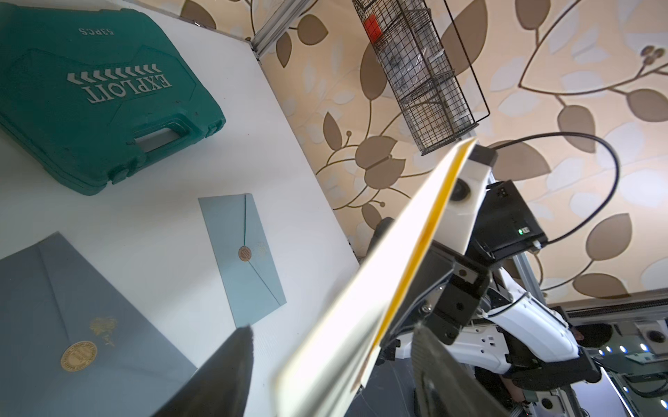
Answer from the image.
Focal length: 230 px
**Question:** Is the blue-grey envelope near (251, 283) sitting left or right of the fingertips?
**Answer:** left

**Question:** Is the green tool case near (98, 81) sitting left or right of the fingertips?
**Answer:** left

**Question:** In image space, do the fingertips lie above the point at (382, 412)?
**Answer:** yes

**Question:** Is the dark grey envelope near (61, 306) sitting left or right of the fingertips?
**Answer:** left

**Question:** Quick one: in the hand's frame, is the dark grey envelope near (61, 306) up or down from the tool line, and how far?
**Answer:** down by 4.1 inches

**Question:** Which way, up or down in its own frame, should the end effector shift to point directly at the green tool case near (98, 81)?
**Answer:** up

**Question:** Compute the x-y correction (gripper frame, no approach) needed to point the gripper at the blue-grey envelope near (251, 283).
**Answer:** left by 5.8 inches, down by 8.4 inches

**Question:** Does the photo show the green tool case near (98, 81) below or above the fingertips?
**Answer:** above

